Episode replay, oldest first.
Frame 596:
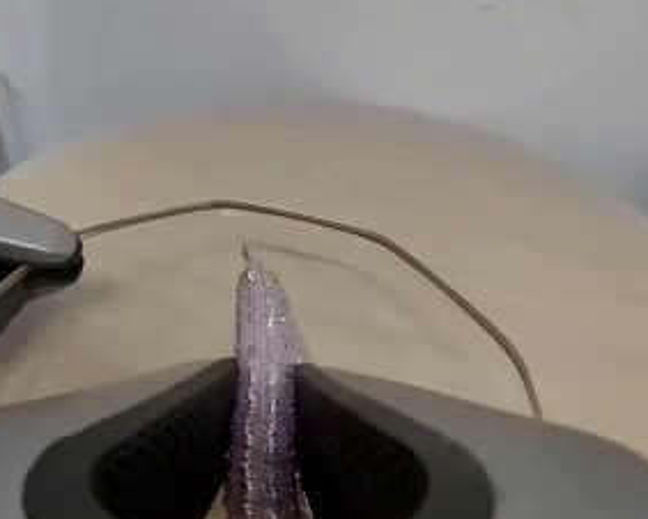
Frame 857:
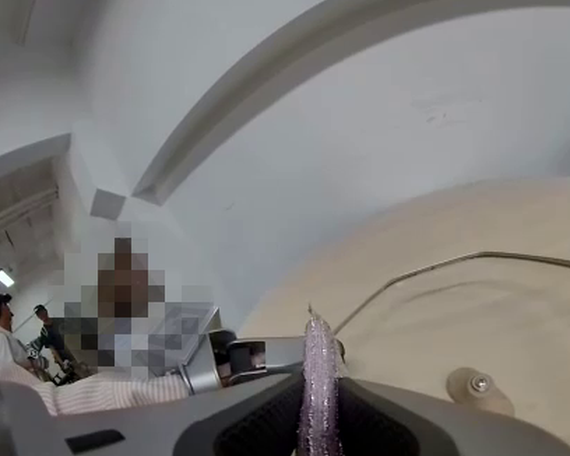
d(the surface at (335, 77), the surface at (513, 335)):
91.8 centimetres
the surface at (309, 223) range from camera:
99.9 centimetres
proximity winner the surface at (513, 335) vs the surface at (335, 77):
the surface at (513, 335)
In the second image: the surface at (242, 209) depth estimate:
115.3 centimetres
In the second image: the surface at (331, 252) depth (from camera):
65.9 centimetres
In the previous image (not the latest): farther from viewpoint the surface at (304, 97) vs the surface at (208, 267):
the surface at (304, 97)
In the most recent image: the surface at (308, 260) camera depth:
71.1 centimetres
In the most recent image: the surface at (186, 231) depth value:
144.9 centimetres
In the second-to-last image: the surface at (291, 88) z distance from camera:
81.4 centimetres
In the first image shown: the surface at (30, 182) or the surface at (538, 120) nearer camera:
the surface at (30, 182)
